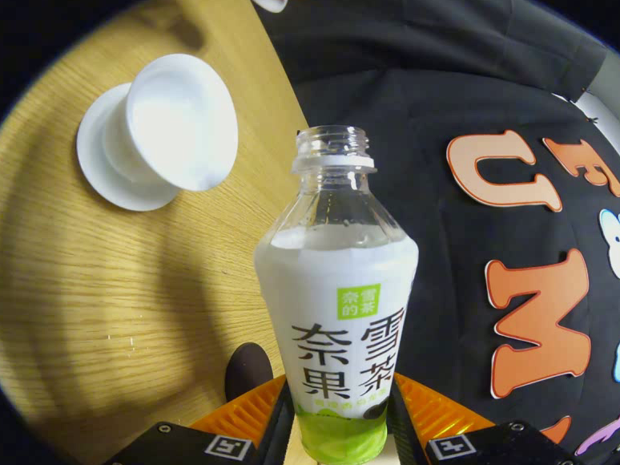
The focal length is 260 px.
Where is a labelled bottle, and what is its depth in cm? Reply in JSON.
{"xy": [334, 252], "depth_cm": 7.4}
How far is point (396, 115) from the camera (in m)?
0.576
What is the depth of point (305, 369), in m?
0.091
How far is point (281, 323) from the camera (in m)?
0.087
